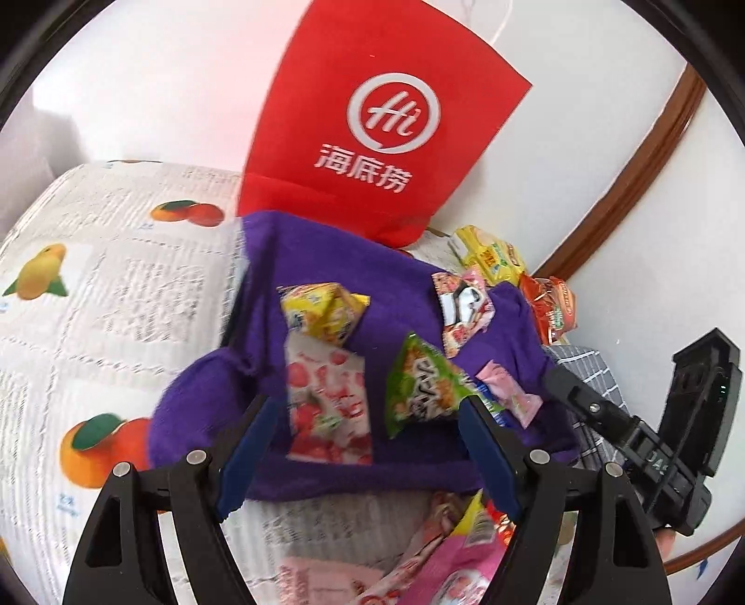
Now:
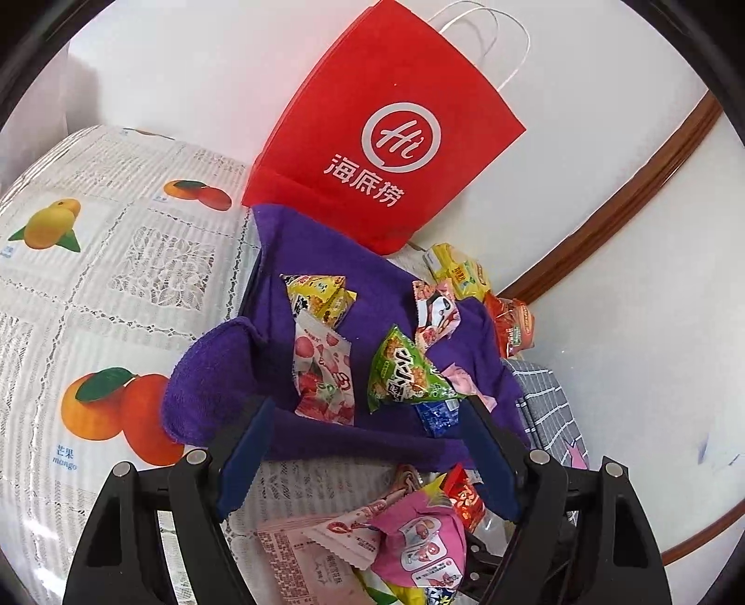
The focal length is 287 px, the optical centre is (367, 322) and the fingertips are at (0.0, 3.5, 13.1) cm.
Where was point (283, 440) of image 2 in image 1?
[278, 486]
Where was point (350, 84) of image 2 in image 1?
[322, 65]
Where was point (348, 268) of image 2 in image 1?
[360, 269]
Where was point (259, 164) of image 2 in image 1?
[245, 170]
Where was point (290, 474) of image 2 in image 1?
[297, 516]
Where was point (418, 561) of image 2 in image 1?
out of view
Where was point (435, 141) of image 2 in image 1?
[433, 111]
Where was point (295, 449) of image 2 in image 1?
[292, 493]
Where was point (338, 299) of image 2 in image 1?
[336, 311]
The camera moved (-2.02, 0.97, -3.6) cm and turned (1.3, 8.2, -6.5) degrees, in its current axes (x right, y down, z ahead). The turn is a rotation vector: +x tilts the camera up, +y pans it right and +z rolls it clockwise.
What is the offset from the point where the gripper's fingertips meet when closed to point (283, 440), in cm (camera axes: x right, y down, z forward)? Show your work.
Match in image 1: (278, 486)
Lens distortion: too large to triangulate
Depth ≈ 14.0 cm
Right of the camera ≈ -4.5 cm
Down from the camera ≈ 6.4 cm
From the fingertips = (right, down, depth) - fingertips = (-4.5, 6.4, 14.0) - (0.0, 3.5, 13.1) = (-4.5, 2.9, 0.9) cm
Is that point where the fingertips would close? no
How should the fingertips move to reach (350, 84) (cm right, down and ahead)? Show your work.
Match in image 1: (322, 65)
Lens distortion: significant, but it mostly cancels in the depth
With the camera's turn undone = (322, 65) rotated by (-1.3, -8.2, 6.5) degrees = (310, 64)
Parallax in x = 310 - 350 = -40 px
Pixels from centre = 310 - 367 = -57 px
Depth = (focal length × move right - pixels from centre × move ahead) / parallax = (287 × (-2.02) - (-57) × (-3.6)) / (-40) = (-579.74 - 205.2) / (-40) = -784.94 / (-40) = 19.6 cm
Right of the camera ≈ -1.6 cm
Down from the camera ≈ -21.9 cm
From the fingertips = (right, down, depth) - fingertips = (-1.6, -21.9, 19.6) - (0.0, 3.5, 13.1) = (-1.6, -25.4, 6.5) cm
Is that point where the fingertips would close? no
